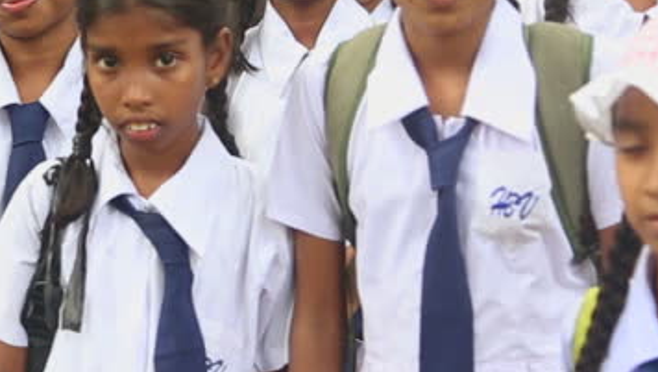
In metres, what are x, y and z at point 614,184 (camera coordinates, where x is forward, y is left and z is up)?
(2.71, -0.39, 0.00)

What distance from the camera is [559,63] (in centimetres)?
277

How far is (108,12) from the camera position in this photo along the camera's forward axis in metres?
2.83

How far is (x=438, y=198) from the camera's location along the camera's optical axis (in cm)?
267

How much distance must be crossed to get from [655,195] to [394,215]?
1.71 ft

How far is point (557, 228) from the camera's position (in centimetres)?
270

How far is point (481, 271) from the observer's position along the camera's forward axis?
2.69 m

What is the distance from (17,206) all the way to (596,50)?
0.89 m

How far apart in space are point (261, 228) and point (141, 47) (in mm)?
323

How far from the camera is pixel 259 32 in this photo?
3.99m

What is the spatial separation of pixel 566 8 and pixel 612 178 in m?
0.67

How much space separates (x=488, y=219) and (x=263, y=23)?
1417 mm

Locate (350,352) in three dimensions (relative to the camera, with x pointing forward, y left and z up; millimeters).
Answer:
(3282, -35, -281)

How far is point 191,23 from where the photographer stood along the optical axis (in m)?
2.87

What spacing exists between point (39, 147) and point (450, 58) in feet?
2.53

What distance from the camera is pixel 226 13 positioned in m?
2.97

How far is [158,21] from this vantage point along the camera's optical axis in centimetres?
283

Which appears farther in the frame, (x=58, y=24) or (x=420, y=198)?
(x=58, y=24)

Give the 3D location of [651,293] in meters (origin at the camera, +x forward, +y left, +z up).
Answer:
(2.41, -0.39, -0.13)

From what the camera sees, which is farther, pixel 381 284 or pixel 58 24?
pixel 58 24
